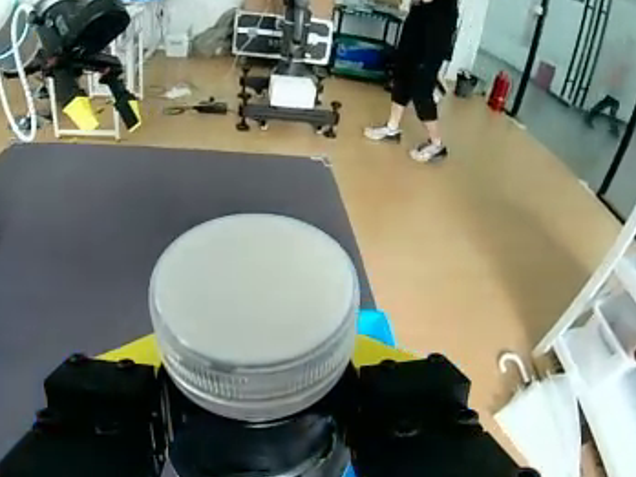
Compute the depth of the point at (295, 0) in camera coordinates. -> Looks like 208.0 centimetres.
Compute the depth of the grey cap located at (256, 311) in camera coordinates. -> Looks like 7.1 centimetres.
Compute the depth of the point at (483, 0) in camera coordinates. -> Looks like 379.5 centimetres.
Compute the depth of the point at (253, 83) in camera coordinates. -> Looks like 272.7 centimetres.
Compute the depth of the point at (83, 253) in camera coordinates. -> Looks like 46.2 centimetres.
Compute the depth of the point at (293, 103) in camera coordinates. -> Looks like 243.9 centimetres.
